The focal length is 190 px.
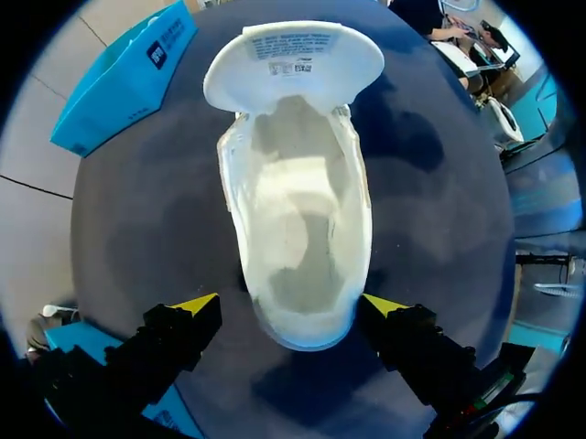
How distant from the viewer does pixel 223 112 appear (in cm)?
22.7

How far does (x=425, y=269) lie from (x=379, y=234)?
7.8 centimetres

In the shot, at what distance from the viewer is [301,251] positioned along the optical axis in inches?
7.55

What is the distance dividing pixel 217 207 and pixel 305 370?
22.1 centimetres

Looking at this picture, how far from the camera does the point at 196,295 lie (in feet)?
0.654

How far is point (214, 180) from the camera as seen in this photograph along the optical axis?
0.214 meters

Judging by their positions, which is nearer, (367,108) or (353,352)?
(353,352)

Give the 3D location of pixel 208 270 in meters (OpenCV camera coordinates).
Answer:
(-0.094, 0.052, 0.202)

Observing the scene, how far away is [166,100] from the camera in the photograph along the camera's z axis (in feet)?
0.791

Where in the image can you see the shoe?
(298, 248)

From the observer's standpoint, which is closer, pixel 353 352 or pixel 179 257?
pixel 353 352

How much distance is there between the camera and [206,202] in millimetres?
211

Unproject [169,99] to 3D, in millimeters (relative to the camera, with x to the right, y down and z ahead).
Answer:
(-216, -223, 241)

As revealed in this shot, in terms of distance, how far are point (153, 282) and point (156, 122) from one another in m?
0.258

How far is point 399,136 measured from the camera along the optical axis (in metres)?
0.208

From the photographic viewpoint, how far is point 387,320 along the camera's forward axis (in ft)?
0.230

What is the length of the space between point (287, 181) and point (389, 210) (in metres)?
0.118
